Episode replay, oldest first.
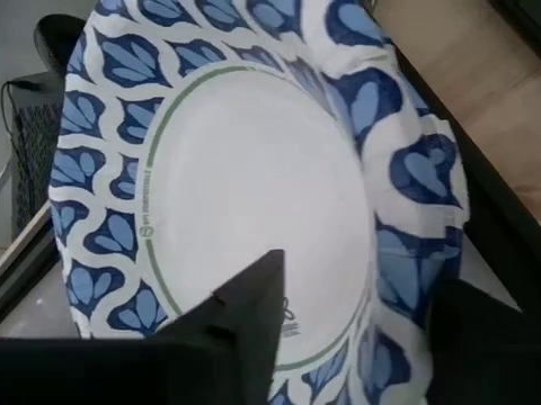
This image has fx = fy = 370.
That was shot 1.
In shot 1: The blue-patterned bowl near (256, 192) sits 7.0 centimetres from the gripper's fingertips.
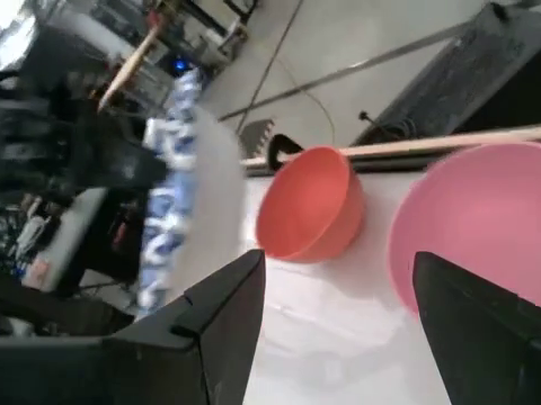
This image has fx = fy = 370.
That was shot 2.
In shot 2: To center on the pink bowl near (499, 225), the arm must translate right.
